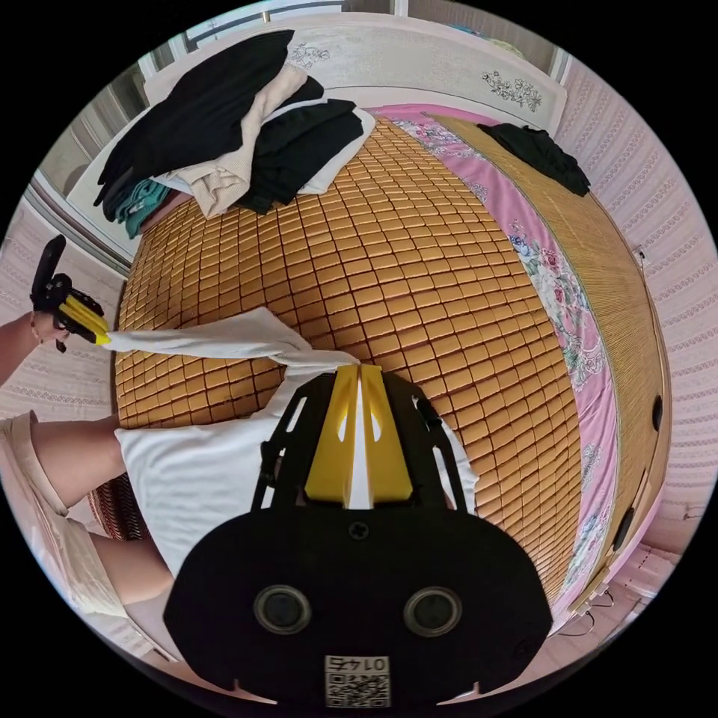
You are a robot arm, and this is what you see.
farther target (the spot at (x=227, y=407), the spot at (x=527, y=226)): the spot at (x=527, y=226)
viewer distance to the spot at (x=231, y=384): 11.0 inches
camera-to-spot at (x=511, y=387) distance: 10.5 inches
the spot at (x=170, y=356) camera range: 11.2 inches
